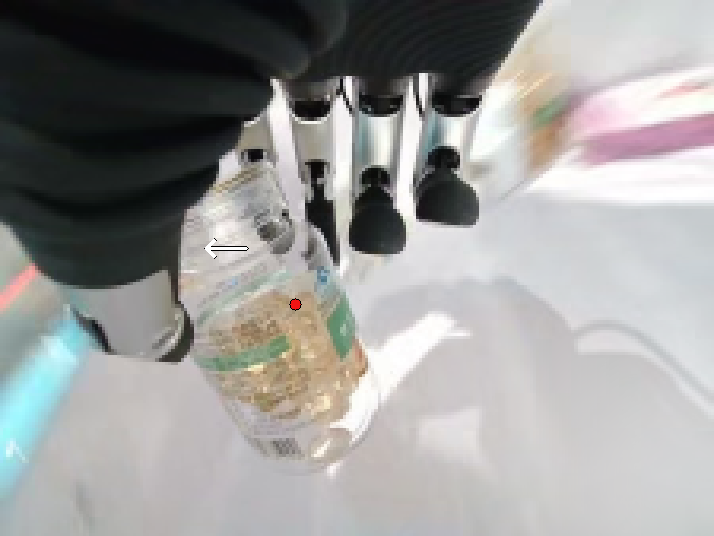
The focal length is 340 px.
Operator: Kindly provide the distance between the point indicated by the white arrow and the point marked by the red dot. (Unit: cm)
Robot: 2.4 cm
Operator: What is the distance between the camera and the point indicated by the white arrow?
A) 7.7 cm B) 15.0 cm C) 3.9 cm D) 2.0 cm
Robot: A
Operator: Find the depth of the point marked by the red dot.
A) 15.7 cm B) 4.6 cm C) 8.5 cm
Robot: C
